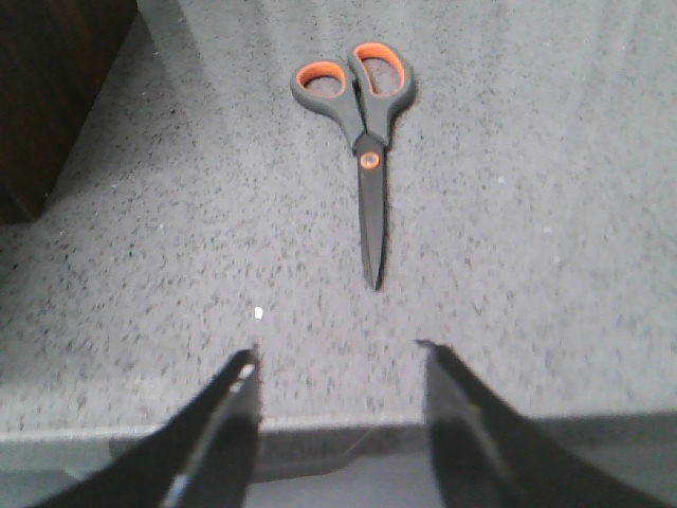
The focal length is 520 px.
Would lining up on the scissors at (365, 111) mean heading right?
A: Yes B: No
Answer:
A
how far is the scissors at (365, 111) in front of gripper along the direction its pointing
A: 108 mm B: 229 mm C: 51 mm D: 482 mm
Answer:
B
What's the image-vertical offset of the scissors at (365, 111) from the gripper's line in the wrist camera?
A: 35 mm down B: 35 mm up
Answer:
B
